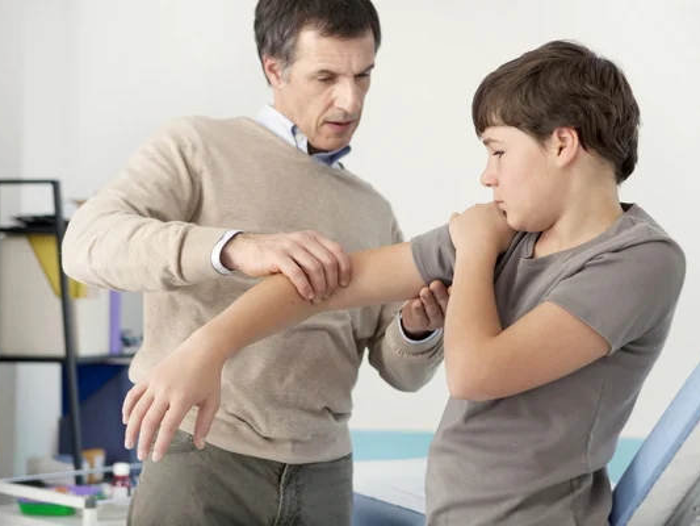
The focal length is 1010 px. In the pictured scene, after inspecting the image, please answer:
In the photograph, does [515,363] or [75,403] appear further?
[75,403]

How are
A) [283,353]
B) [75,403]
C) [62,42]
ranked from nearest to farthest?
[283,353], [75,403], [62,42]

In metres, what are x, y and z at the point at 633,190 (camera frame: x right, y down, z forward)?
(1.01, -0.26, 3.57)

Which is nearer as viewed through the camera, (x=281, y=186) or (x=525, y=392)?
(x=525, y=392)

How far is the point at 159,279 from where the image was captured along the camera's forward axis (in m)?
1.40

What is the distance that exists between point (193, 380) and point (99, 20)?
10.2 feet

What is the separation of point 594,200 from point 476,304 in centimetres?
20

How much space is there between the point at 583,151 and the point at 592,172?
0.10 ft

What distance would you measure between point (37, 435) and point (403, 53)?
198cm

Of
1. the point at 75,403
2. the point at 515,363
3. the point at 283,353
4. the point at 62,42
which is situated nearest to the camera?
the point at 515,363

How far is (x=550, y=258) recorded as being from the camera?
1.19 metres

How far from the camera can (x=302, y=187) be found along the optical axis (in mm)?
1765

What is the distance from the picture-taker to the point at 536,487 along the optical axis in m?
1.11

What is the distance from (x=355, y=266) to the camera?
4.51 feet

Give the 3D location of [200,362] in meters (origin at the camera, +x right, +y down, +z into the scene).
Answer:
(-0.17, 0.11, 1.16)

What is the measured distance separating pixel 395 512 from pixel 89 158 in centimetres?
244

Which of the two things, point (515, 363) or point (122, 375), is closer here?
point (515, 363)

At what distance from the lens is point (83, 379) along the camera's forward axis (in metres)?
3.74

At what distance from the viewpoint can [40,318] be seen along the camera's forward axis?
10.7ft

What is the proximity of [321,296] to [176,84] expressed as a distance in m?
2.78

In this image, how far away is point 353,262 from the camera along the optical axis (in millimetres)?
1379

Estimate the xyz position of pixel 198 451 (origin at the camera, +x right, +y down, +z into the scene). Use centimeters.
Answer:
(-23, 29, 155)

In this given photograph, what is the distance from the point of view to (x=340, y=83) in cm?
177
